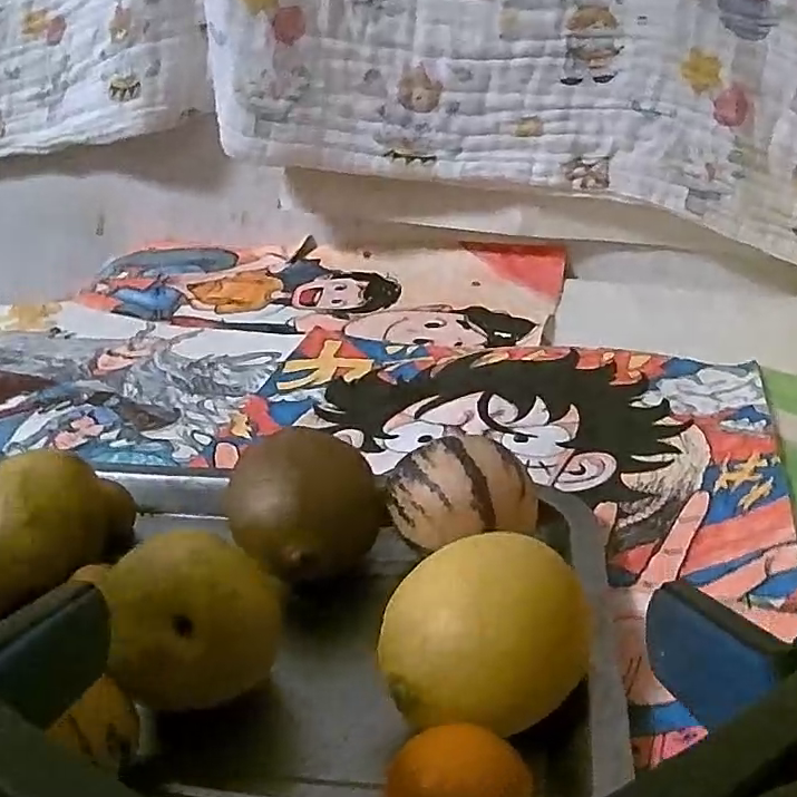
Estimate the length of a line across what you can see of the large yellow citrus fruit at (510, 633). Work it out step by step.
Actual size ≈ 5.6 cm
Opposite edges: (383, 624), (589, 640)
Size in the image = √((589 − 383)² + (640 − 624)²) = 207 px
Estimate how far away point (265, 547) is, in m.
0.282
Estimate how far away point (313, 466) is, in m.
0.296
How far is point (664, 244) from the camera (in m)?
0.571
